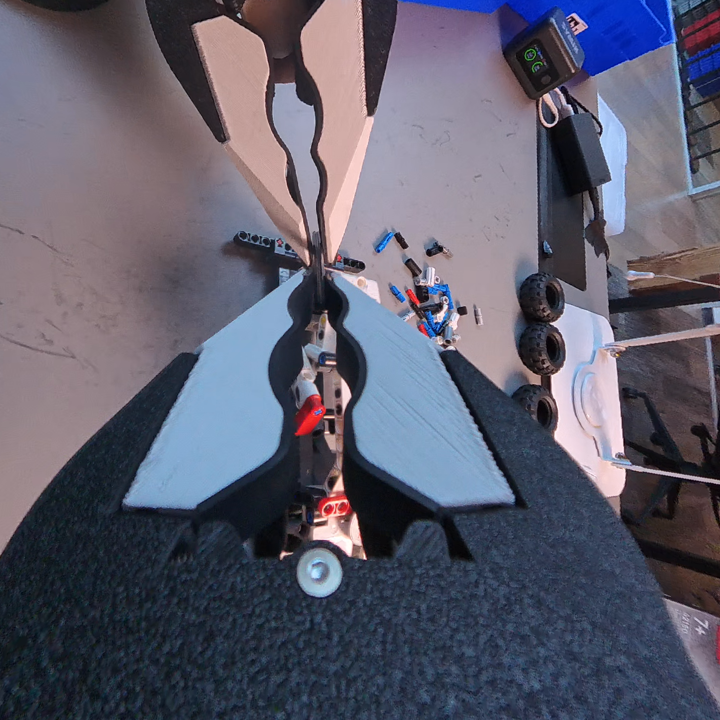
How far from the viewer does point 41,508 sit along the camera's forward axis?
62mm

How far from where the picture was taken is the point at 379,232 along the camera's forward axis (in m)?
0.33

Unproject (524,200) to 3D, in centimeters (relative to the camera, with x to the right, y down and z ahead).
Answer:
(19.2, -19.4, 47.9)

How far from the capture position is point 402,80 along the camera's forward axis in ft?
1.18

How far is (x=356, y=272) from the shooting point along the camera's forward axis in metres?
0.30

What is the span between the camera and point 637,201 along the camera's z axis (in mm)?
2679

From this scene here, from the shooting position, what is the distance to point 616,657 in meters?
0.05

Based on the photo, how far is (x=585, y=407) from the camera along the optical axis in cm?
50.7

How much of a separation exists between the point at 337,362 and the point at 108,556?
0.07 metres

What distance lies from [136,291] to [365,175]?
20.9cm

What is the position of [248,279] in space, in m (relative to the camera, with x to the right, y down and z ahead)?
(-0.076, -0.055, 0.255)

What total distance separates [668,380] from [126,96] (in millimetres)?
3247

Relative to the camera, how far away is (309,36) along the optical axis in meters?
0.14

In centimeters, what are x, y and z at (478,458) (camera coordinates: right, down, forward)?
(2.0, 1.7, 7.6)

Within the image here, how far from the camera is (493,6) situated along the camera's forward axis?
0.44 m
